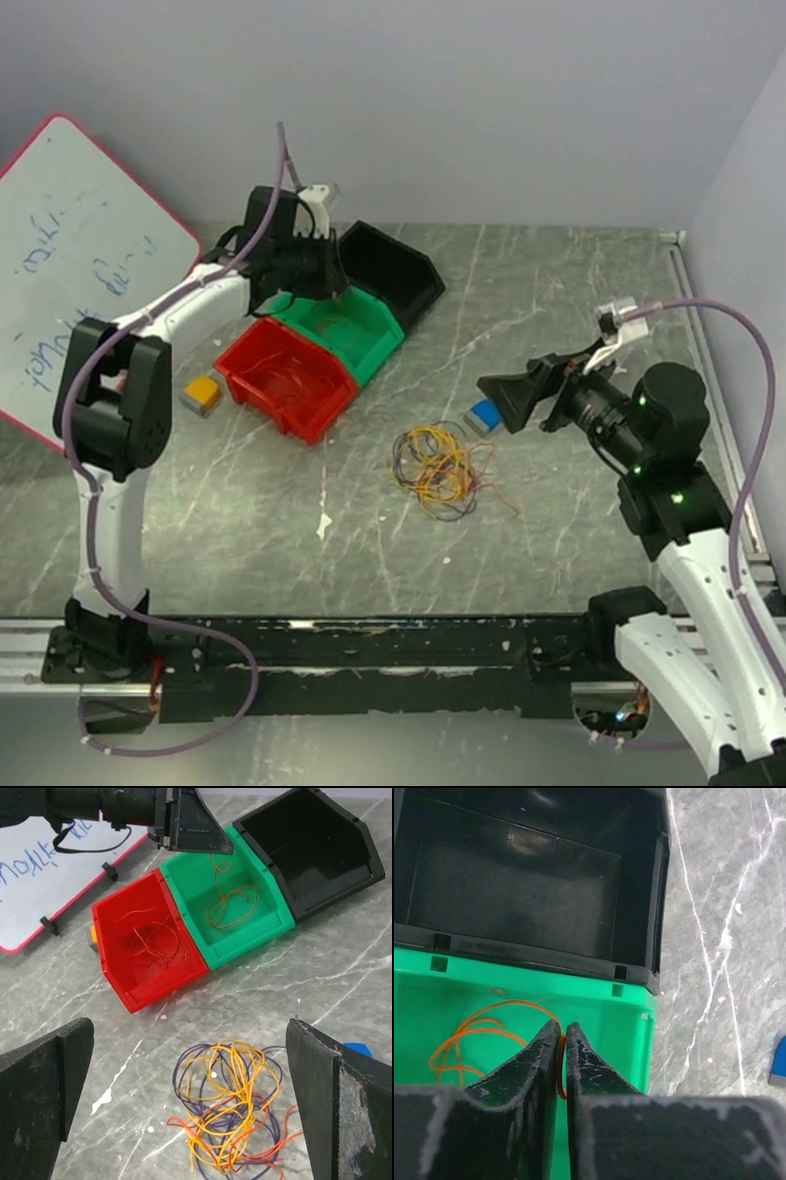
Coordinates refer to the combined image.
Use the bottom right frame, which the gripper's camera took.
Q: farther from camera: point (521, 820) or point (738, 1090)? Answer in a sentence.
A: Point (738, 1090) is further.
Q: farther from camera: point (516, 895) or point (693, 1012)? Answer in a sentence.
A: Point (693, 1012) is further.
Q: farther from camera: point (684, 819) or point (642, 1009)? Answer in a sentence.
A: Point (684, 819) is further.
